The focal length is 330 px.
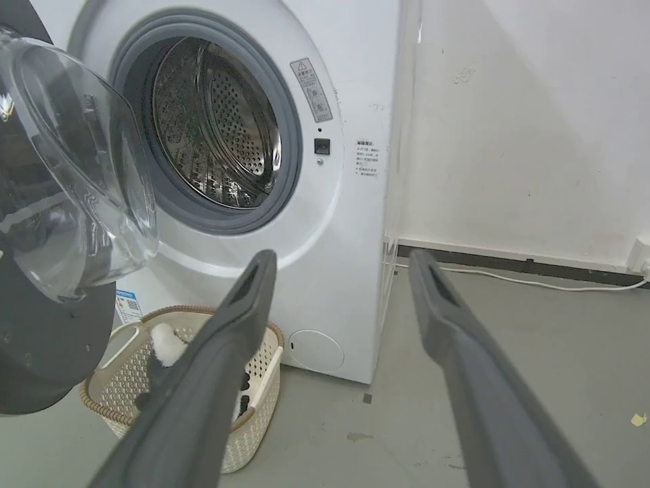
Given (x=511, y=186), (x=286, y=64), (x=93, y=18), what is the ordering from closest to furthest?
(x=286, y=64), (x=93, y=18), (x=511, y=186)

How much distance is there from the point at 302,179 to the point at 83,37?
15.62 inches

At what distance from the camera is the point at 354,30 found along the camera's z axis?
0.37 metres

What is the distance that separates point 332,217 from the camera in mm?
490

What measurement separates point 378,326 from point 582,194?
0.70 metres

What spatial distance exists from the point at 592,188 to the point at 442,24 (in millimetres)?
569

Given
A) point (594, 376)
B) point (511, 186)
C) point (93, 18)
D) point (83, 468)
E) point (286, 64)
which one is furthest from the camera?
point (511, 186)

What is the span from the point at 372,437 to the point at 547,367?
0.42m

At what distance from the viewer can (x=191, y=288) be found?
2.172 ft

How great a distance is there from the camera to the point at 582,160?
2.672 feet

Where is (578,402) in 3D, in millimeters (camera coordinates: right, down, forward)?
(496, 311, 625)

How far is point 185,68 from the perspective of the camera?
2.043 ft

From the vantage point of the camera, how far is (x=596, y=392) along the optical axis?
25.32 inches

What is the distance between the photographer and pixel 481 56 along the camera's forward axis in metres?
0.78

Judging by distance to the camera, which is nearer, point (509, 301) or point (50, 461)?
point (50, 461)

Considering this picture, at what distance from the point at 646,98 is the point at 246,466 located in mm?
1135

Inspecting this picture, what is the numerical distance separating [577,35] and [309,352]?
90.2 cm

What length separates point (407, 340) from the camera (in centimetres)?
78.6

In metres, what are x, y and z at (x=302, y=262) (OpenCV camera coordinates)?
(-0.037, 0.030, 0.547)

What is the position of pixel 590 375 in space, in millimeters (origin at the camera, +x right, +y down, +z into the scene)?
(562, 280, 676)

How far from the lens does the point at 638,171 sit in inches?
31.00

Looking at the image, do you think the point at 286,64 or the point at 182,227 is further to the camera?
the point at 182,227
